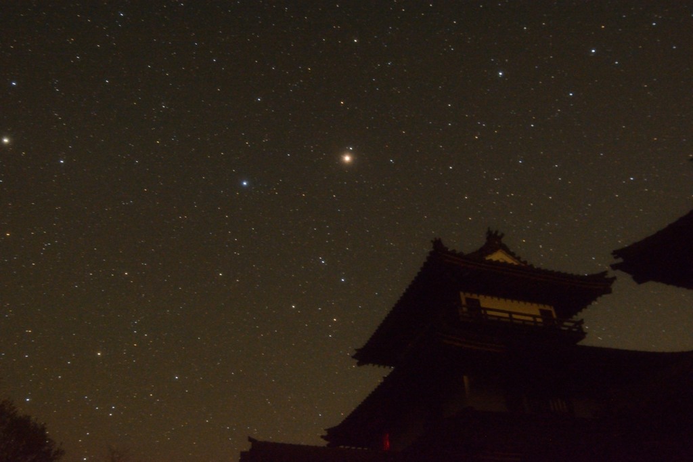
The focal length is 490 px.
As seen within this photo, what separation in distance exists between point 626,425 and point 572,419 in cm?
924

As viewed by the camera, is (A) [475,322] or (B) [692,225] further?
(A) [475,322]

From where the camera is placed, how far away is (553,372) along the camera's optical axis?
1770 centimetres

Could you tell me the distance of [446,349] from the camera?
663 inches

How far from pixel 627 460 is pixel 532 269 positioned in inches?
475

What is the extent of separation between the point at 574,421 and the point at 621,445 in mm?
8740

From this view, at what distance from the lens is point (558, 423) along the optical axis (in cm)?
1565

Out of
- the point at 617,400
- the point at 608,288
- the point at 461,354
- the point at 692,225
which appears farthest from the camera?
the point at 608,288

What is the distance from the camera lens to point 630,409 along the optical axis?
25.0 ft

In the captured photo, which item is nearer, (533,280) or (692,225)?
(692,225)

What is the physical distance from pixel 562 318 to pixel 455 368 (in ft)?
18.4

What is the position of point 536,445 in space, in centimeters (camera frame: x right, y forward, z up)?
(568, 1481, -641)

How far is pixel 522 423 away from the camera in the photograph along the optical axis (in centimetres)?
1549

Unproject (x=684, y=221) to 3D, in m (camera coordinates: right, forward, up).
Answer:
(4.72, 6.91, 0.14)

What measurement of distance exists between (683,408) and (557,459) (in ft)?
16.1

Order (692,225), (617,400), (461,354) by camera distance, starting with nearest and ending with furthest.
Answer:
(692,225), (617,400), (461,354)

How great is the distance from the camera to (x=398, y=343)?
24.9 meters

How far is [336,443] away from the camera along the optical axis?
25.0m

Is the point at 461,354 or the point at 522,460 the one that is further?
the point at 461,354

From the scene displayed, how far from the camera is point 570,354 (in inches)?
683

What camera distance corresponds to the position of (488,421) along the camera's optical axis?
15344 mm

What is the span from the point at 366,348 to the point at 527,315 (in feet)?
29.3

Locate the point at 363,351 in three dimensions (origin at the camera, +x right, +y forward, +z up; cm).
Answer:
(89, 2542, -621)
